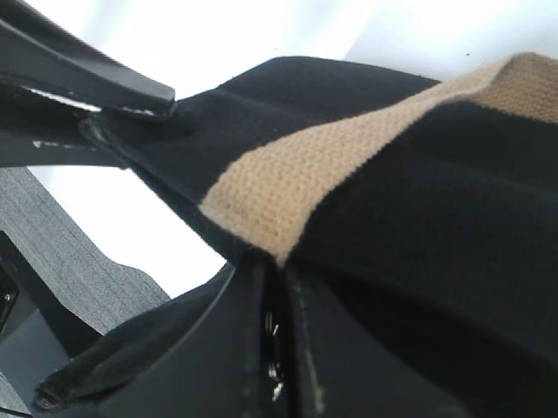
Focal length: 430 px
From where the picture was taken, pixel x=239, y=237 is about 4 in away.
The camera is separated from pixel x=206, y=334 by 3 in.
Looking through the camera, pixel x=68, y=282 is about 67 in away.
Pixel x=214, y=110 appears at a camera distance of 5 in.
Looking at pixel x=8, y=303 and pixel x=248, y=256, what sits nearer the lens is pixel x=248, y=256.
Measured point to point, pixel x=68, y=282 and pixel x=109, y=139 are 71 in apart.
